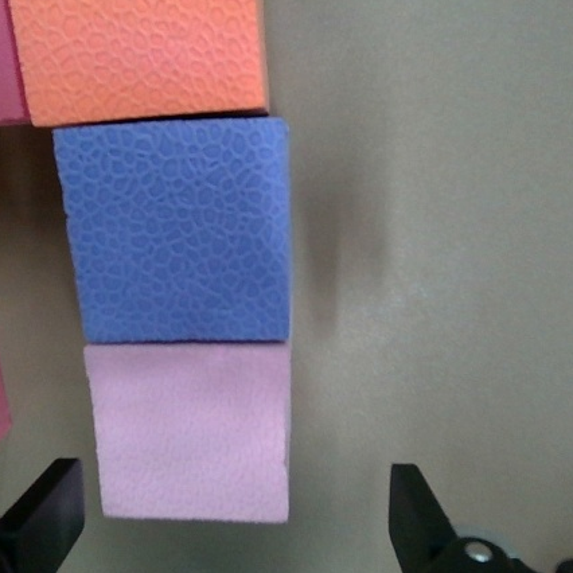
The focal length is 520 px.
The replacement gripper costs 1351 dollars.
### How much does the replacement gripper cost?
1351 dollars

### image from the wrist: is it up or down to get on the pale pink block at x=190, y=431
up

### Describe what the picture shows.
Textured orange, blue and pale pink blocks sit in a line on a plain greyish surface, with parts of deeper pink objects at the left edge and black gripper fingers at the bottom.

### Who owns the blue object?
The photo doesn't show who owns it, so I can't tell.

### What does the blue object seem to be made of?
Probably foam

